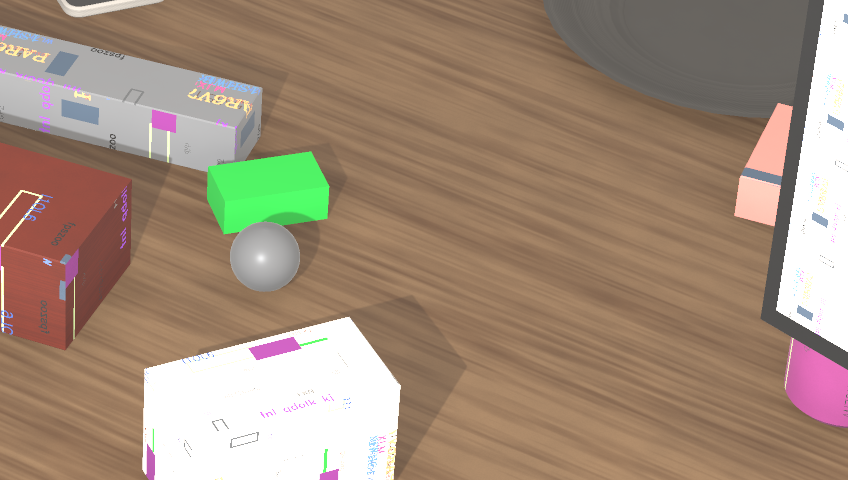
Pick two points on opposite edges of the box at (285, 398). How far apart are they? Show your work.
Physical size: about 13.3 cm
Edges: (144, 398), (399, 398)
Size in pixels = 399 - 144 = 255 px
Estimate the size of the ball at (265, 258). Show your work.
Physical size: about 3.9 cm
Edges: (265, 222), (265, 291)
Size in pixels = 291 - 222 = 69 px
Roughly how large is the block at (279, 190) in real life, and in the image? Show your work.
Physical size: about 7.0 cm
Edges: (208, 201), (327, 184)
Size in pixels = sqrt((327 - 208)^2 + (201 - 184)^2) = 120 px
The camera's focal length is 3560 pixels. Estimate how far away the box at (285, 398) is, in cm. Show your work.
Distance from the camera = focal length * physical size / size in pixels = 3560 * 13.3 / 255 = 185.7 cm
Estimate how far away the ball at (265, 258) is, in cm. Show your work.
Distance from the camera = focal length * physical size / size in pixels = 3560 * 3.9 / 69 = 201.2 cm
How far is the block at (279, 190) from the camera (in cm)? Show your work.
Distance from the camera = focal length * physical size / size in pixels = 3560 * 7.0 / 120 = 207.7 cm
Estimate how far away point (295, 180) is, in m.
2.075
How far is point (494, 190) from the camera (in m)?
2.120
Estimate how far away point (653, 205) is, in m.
2.118
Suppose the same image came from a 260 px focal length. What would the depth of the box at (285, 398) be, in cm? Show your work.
Distance from the camera = focal length * physical size / size in pixels = 260 * 13.3 / 255 = 13.6 cm
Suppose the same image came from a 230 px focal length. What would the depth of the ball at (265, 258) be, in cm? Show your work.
Distance from the camera = focal length * physical size / size in pixels = 230 * 3.9 / 69 = 13.0 cm
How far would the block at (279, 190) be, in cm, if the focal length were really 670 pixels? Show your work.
Distance from the camera = focal length * physical size / size in pixels = 670 * 7.0 / 120 = 39.1 cm
